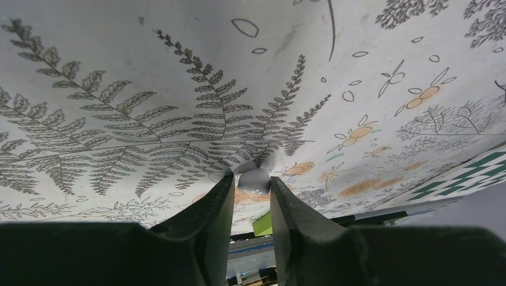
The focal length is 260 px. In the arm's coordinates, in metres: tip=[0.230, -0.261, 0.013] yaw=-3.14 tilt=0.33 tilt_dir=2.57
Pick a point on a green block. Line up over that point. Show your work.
Green block: at (262, 224)
Where the gripper would land: (250, 177)
Offset right in the image ≈ 0.010 m
Offset up in the image ≈ -0.114 m
Image right, in the arm's axes = (cos(yaw), sin(yaw)) = (cos(-3.14), sin(-3.14)) = (-1.000, -0.002)
Image up, in the arm's axes = (-sin(yaw), cos(yaw)) = (0.002, -1.000)
Move = offset right * image right + offset up * image up = 0.010 * (-1.000, -0.002) + (-0.114) * (0.002, -1.000) = (-0.010, 0.114) m
Target = tip + move = (0.230, -0.261) + (-0.010, 0.114) = (0.220, -0.147) m
Distance to move = sqrt((-0.010)^2 + 0.114^2) = 0.114 m
Lined up before the move (within 0.02 m)? 0.114 >= 0.02, so no
